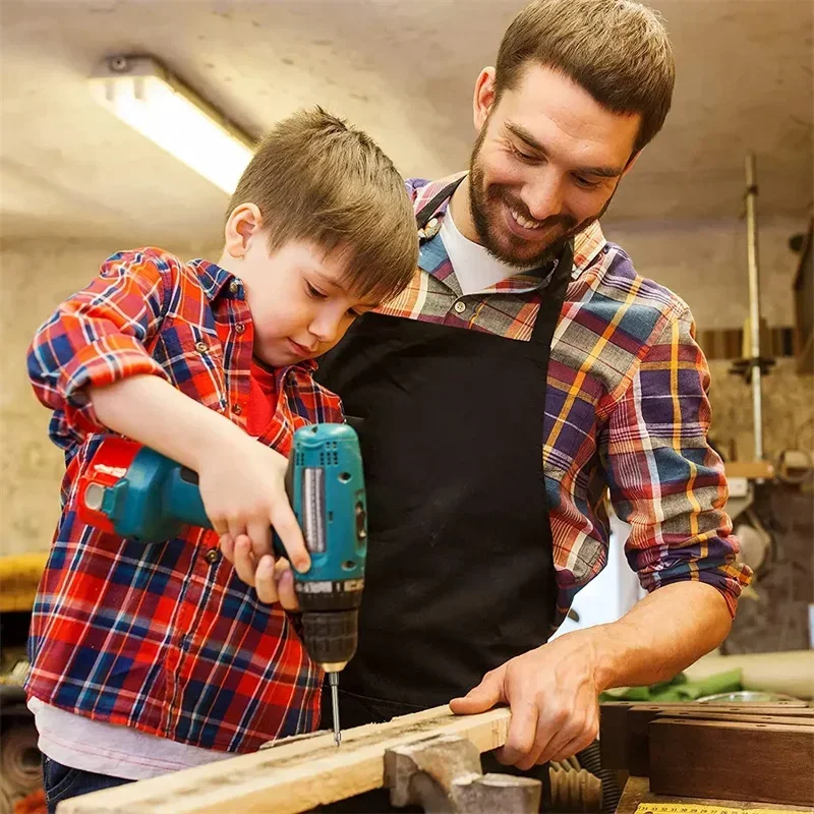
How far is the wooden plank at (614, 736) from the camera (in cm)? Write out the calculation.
Edge pixels: (617, 702), (612, 770)
Physical size ≈ 12.1 cm
Size in pixels = sqrt((617 - 612)^2 + (770 - 702)^2) = 68 px
Focal length ≈ 1020 px
Distance from the camera = focal length * physical size / size in pixels = 1020 * 12.1 / 68 = 181.5 cm
